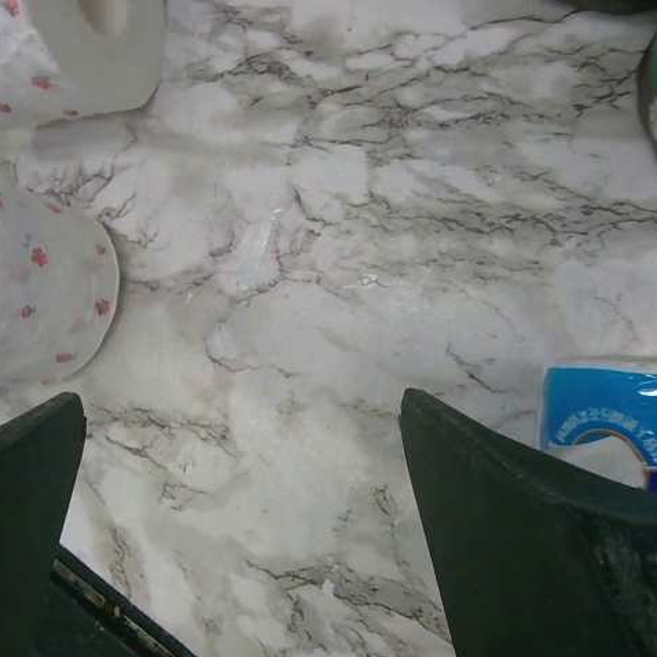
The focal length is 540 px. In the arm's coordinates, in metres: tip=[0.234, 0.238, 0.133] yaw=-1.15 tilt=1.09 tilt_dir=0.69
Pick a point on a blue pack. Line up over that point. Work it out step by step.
Blue pack: pixel (645, 411)
Going straight down, the gripper lands at: (364, 407)
Offset right in the image: about 0.096 m
Offset up in the image: about -0.003 m
Image right, in the arm's axes = (cos(yaw), sin(yaw)) = (cos(-1.15), sin(-1.15)) = (0.408, -0.913)
Image up, in the arm's axes = (-sin(yaw), cos(yaw)) = (0.913, 0.408)
Move = offset right * image right + offset up * image up = 0.096 * (0.408, -0.913) + (-0.003) * (0.913, 0.408) = (0.036, -0.089) m
Target = tip + move = (0.234, 0.238) + (0.036, -0.089) = (0.270, 0.149) m
Length of the move = sqrt(0.036^2 + (-0.089)^2) = 0.096 m
Already lined up (within 0.02 m)? 0.096 >= 0.02, so no
